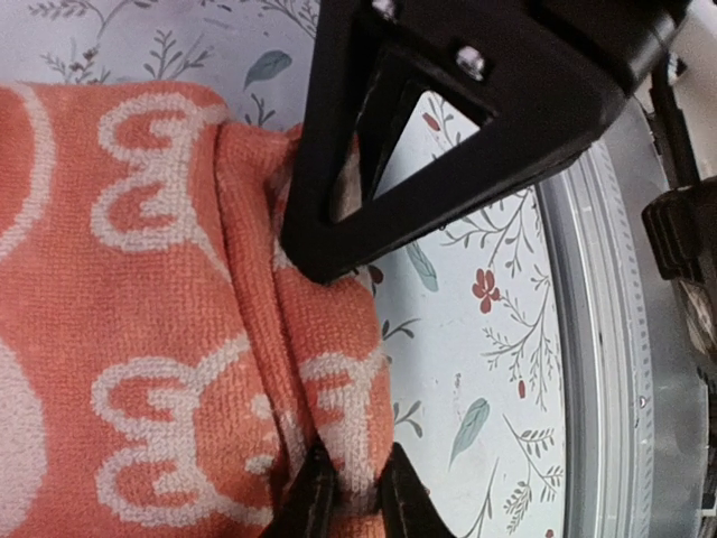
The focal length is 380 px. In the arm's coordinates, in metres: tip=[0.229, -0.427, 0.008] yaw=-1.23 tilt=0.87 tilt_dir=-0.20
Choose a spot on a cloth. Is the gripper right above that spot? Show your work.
Cloth: pixel (175, 364)
Where the gripper would land: (334, 449)
Offset right in the picture ≈ -0.048 m
Offset up in the picture ≈ 0.023 m
Picture right, in the arm's axes = (cos(yaw), sin(yaw)) = (cos(-1.23), sin(-1.23)) = (0.334, -0.942)
Picture up, in the arm's axes = (-sin(yaw), cos(yaw)) = (0.942, 0.334)
Move = offset right × picture right + offset up × picture up = -0.048 × (0.334, -0.942) + 0.023 × (0.942, 0.334) = (0.006, 0.053) m
New position = tip + move = (0.229, -0.427) + (0.006, 0.053) = (0.235, -0.374) m
Length of the move = √(0.006² + 0.053²) = 0.053 m
Lined up (within 0.02 m)? 0.053 ≥ 0.02, so no
